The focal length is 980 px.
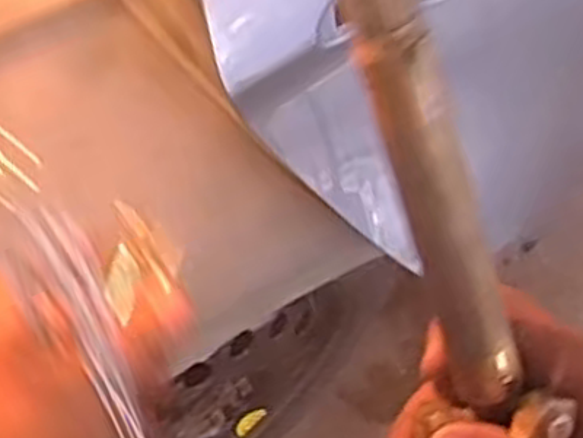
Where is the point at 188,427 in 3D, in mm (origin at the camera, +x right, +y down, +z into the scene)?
(-136, 277, 1310)

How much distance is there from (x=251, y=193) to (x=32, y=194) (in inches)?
17.83

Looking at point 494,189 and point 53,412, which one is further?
point 494,189

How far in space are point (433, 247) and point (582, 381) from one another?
9.1cm

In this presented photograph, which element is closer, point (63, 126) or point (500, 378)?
point (500, 378)

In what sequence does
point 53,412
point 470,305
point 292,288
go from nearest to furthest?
point 53,412, point 470,305, point 292,288

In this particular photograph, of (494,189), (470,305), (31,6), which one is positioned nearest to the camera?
(470,305)

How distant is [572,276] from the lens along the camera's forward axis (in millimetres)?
1643

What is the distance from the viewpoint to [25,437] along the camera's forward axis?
34.4 centimetres

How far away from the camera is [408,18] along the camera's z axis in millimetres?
342

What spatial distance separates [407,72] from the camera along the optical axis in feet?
1.14

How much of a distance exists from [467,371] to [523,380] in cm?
2.6

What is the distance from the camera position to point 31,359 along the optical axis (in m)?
0.37

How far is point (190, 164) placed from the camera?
29.94 inches

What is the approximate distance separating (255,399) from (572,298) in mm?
590

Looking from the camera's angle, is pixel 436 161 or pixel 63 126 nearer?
pixel 436 161

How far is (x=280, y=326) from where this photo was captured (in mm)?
1208

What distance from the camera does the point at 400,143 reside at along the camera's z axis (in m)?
0.36

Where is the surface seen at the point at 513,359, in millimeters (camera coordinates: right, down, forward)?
(92, 58, 404)

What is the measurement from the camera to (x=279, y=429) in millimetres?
1493

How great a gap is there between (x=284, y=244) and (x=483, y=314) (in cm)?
44.0

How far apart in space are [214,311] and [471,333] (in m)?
0.44

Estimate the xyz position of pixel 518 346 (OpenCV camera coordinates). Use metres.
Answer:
(0.096, 0.054, 0.411)
